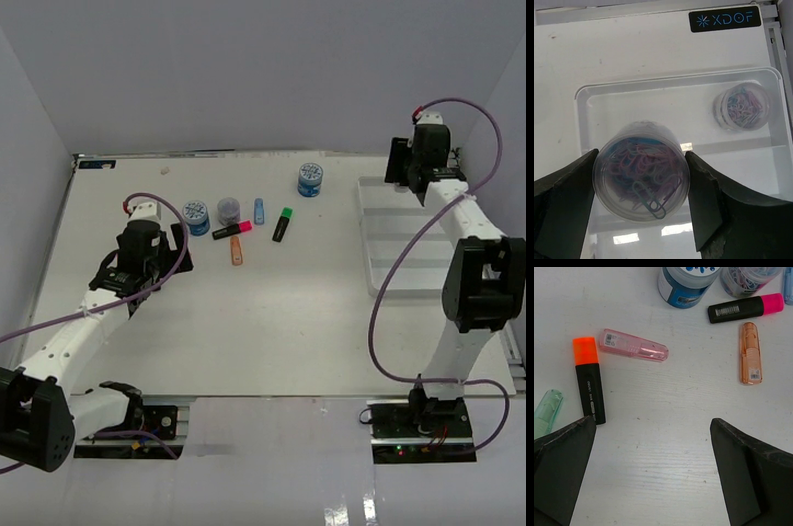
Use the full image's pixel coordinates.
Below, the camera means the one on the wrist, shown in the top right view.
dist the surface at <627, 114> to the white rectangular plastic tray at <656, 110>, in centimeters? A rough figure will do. I'd say 4 cm.
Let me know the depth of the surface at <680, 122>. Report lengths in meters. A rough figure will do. Looks like 0.30 m.
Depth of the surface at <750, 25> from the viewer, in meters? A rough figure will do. Depth: 0.34 m.
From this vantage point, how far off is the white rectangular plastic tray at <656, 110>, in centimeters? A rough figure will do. Maybe 30 cm.
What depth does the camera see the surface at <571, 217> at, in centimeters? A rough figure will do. I'd say 9 cm.
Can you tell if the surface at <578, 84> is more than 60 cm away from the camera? Nope
